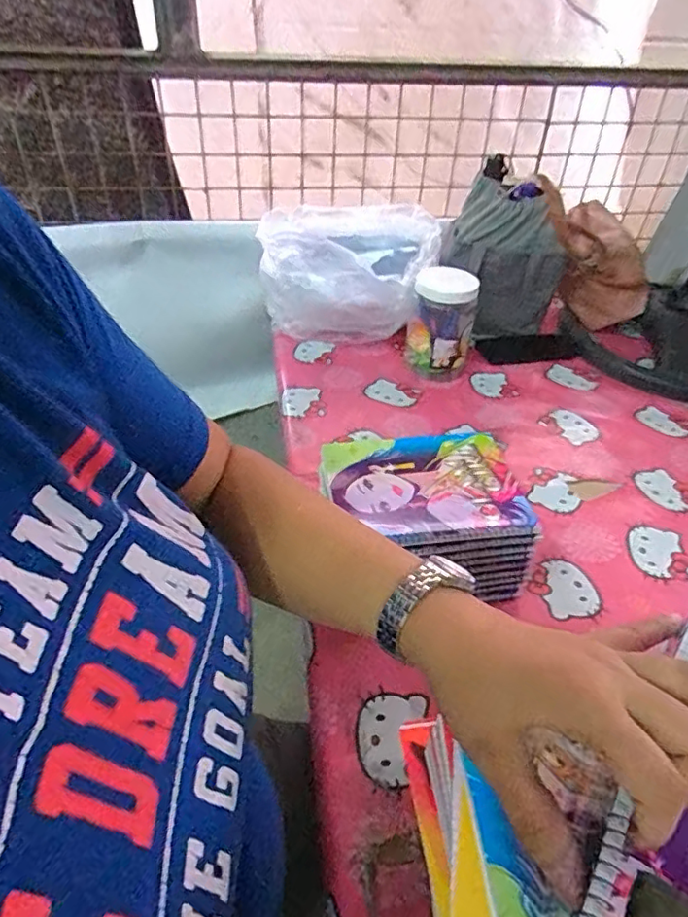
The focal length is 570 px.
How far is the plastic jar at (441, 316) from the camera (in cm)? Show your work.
Edges: (450, 267), (431, 379)
Physical size ≈ 18.6 cm
Size in the image = √((450 - 431)² + (379 - 267)²) = 114 px
Depth = focal length · physical size / size in the image = 570 · 18.6 / 114 = 93.0 cm
